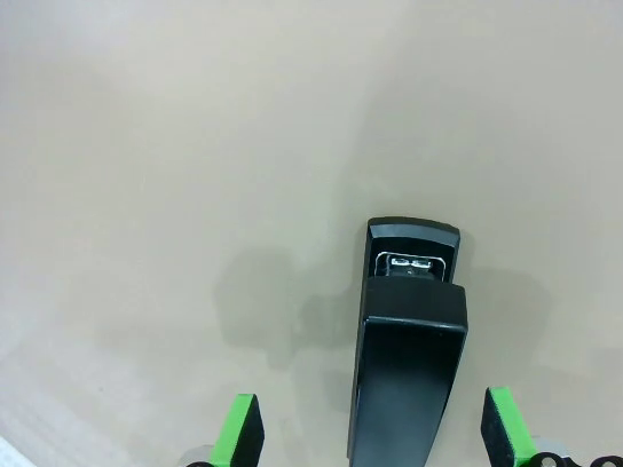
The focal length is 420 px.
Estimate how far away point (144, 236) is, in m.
0.152
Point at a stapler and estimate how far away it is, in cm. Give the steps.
Location: (407, 384)
Edge pixels: (356, 357), (457, 366)
Size in the image = sqrt((457 - 356)^2 + (366 - 357)^2) = 101 px
Real size ≈ 2.8 cm
Depth = focal length * real size / size in the image = 420 * 2.8 / 101 = 11.6 cm
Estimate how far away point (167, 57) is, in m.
0.122
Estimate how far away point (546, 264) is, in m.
0.149
